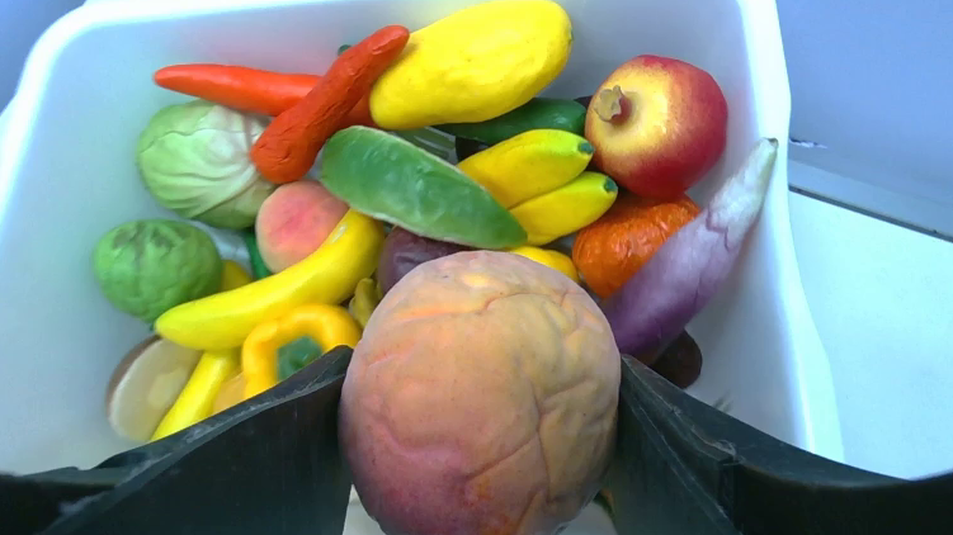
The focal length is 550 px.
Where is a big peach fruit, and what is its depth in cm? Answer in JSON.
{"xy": [480, 369], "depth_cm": 9.4}
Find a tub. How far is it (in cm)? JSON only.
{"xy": [33, 331], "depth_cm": 31.0}
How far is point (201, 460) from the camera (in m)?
0.070
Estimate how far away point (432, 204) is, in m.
0.295
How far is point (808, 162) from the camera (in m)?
0.403
